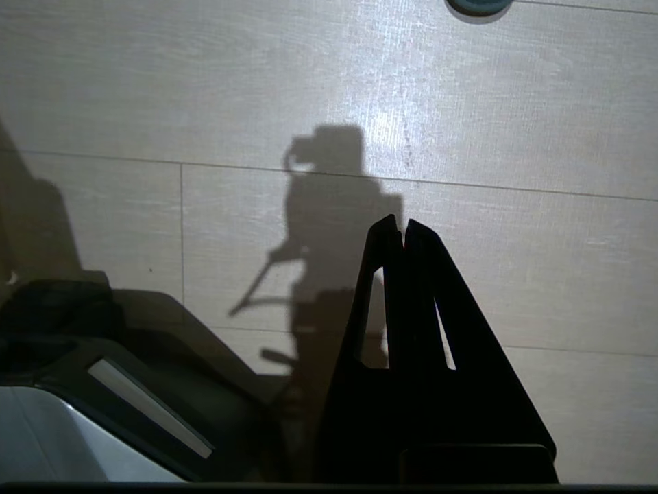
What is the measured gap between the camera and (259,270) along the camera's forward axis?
543mm

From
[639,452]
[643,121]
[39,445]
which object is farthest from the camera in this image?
[639,452]

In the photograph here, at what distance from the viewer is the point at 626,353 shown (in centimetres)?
53.2

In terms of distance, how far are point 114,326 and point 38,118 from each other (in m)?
0.248

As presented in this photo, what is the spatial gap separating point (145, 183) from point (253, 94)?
164 millimetres

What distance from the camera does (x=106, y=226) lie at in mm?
545

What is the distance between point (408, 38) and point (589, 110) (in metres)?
0.218

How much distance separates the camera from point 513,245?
0.511m

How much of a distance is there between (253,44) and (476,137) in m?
0.265

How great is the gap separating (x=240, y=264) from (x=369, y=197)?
0.575 feet

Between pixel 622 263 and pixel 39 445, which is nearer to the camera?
pixel 39 445

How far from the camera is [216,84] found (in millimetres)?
496

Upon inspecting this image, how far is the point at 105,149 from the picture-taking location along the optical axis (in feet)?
1.718

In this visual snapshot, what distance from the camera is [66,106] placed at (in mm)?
515

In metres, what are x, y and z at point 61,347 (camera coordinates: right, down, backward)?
(-0.214, 0.081, -0.372)

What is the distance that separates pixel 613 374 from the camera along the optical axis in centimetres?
54.0

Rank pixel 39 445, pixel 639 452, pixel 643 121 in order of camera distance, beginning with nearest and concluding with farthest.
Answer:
pixel 39 445 → pixel 643 121 → pixel 639 452

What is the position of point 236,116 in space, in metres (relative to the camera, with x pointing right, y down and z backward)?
(-0.103, -0.146, -0.503)

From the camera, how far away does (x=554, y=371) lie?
0.545 m

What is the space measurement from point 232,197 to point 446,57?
0.288 metres

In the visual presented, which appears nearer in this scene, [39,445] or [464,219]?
[39,445]

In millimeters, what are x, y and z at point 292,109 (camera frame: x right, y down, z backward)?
(-41, -153, -496)

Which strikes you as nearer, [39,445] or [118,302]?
[39,445]
